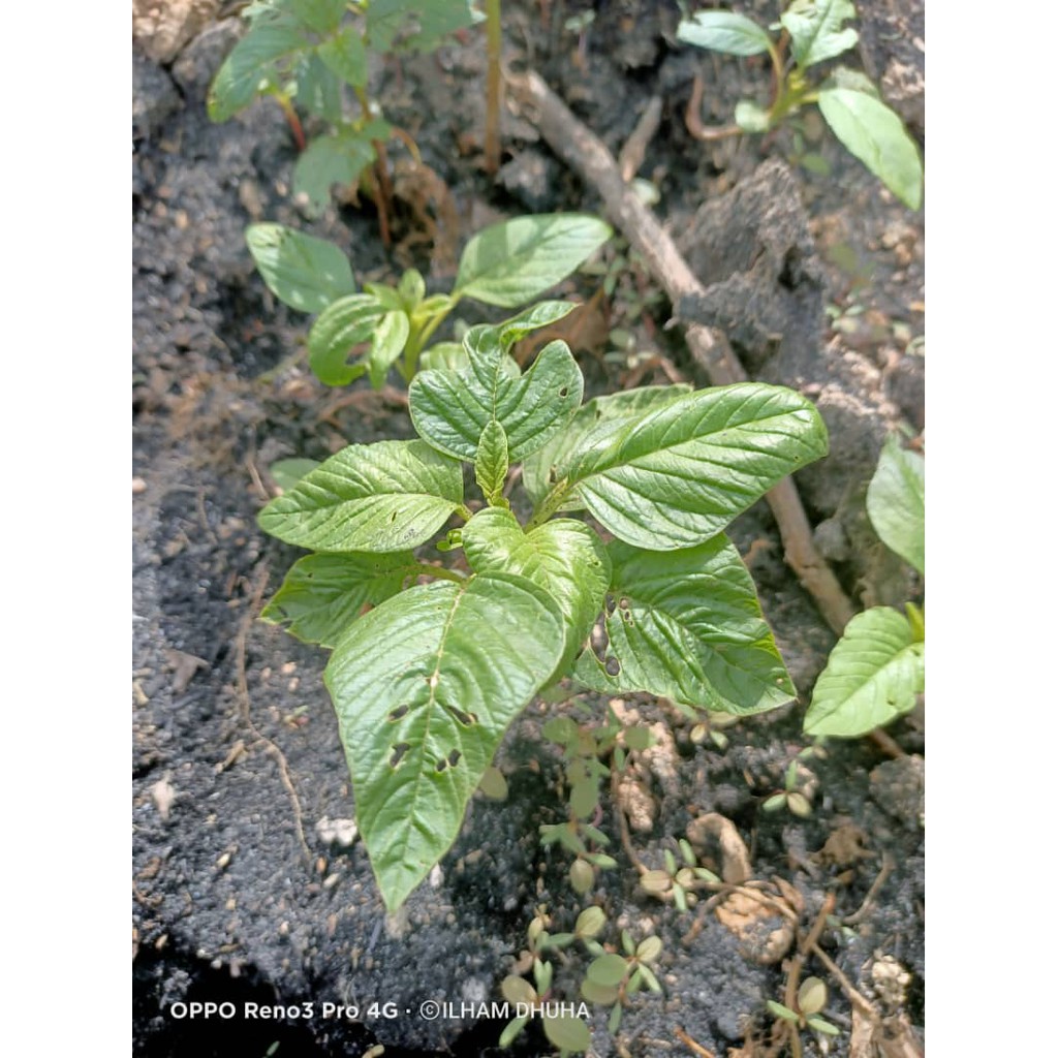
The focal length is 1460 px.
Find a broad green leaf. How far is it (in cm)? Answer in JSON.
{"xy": [435, 710], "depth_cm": 31.2}
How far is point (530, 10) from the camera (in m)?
0.47
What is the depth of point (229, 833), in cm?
38.9
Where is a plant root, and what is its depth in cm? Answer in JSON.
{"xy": [676, 287], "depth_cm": 43.1}
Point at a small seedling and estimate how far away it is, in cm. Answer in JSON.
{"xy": [408, 306], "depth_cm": 40.8}
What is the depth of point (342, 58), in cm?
39.1
